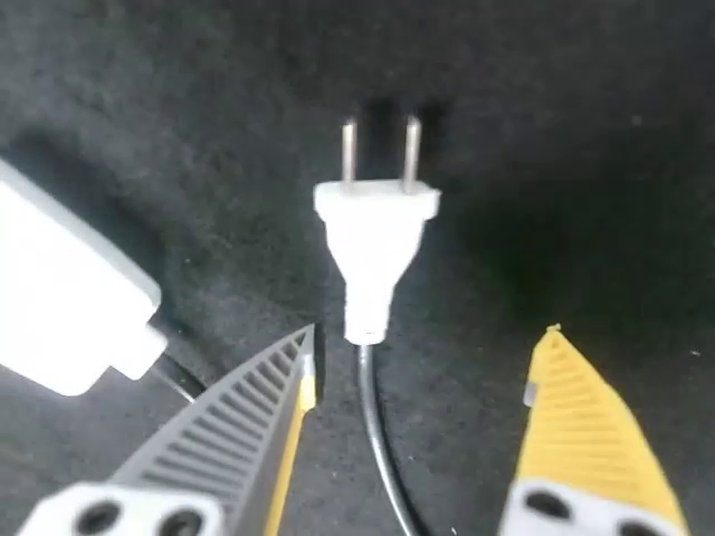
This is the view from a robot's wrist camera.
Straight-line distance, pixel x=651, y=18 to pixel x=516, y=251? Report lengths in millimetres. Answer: About 52 millimetres.
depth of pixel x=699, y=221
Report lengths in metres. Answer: Pixel x=699, y=221 sits about 0.113 metres away.
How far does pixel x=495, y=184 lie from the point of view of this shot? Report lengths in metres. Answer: 0.111 metres.
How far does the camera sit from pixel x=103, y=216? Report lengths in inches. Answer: That's 4.6 inches.
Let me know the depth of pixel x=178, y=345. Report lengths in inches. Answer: About 5.1 inches.
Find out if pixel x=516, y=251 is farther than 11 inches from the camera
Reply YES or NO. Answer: NO
